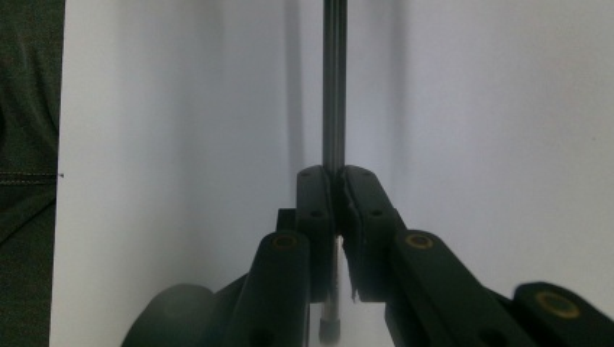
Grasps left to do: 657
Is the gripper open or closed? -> Closed, or nearly so.
Depth check: is the point at (235, 94) in front of the spot at (333, 87) from the camera's point of view? -> No.
Depth reading at the point at (287, 233)? (Unit: cm) No need to be exact. -> 7 centimetres.
What's the camera depth reading for the point at (270, 255)? (Unit: cm) No need to be exact. -> 6 centimetres.
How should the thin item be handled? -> Grip it gently to avoid bending it.
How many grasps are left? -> There are 657 grasps left to do.
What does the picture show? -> Black gripper fingers are together around or near a thin dark rod-like item above a plain white surface, with dark fabric at the left edge.
